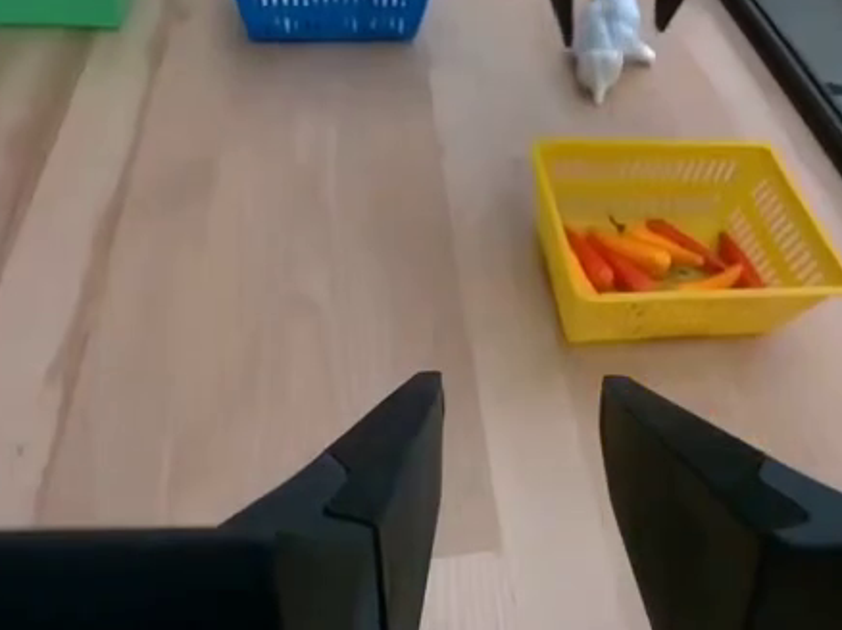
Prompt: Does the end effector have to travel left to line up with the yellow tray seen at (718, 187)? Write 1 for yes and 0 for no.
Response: 0

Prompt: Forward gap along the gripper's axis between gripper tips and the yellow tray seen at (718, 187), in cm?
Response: 28.8

